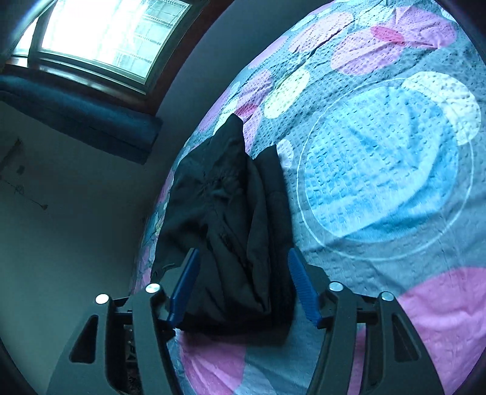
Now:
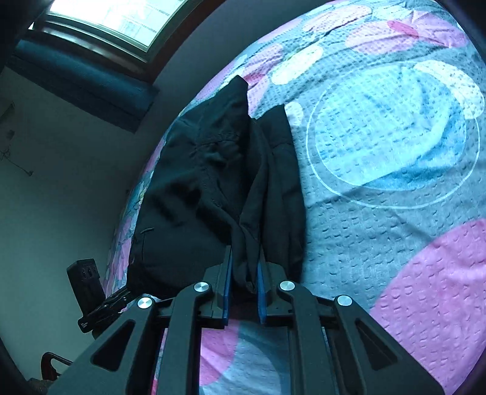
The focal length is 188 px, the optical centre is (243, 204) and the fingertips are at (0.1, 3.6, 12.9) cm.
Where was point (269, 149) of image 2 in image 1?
[263, 192]
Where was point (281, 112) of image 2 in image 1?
[273, 153]
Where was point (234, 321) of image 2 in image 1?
[241, 347]
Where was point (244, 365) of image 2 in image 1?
[250, 384]
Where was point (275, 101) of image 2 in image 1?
[268, 137]
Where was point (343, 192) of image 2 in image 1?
[327, 243]
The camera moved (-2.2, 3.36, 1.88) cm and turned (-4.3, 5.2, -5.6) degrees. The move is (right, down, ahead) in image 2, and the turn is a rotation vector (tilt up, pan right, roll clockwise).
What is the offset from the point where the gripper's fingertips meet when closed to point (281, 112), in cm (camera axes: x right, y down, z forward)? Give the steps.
In image 1: (273, 153)
Lens distortion: too large to triangulate
Depth: about 19.8 cm
Right of the camera: about 4.4 cm
Down from the camera: about -10.9 cm
From the fingertips = (right, down, depth) - fingertips = (4.4, -10.9, 19.8) - (0.1, 3.6, 12.9) = (4.3, -14.5, 6.9) cm
If I closed now, would that point be between the fingertips? no
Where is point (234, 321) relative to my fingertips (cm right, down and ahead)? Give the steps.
In image 1: (241, 347)
Lens distortion: too large to triangulate
Depth: about 14.3 cm
Right of the camera: about -0.8 cm
Down from the camera: about 10.3 cm
From the fingertips = (right, down, depth) - fingertips = (-0.8, 10.3, 14.3) - (0.1, 3.6, 12.9) = (-0.9, 6.7, 1.4) cm
If I closed now, would that point be between the fingertips? no
